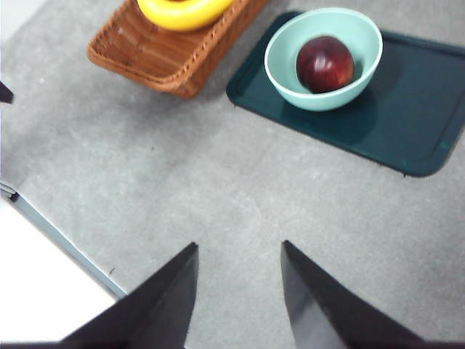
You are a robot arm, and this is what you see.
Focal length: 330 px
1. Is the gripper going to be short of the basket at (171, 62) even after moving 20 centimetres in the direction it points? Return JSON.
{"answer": true}
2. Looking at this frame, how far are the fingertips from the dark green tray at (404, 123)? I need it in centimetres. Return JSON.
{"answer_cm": 29.3}
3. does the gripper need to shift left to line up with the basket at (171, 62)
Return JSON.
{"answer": true}
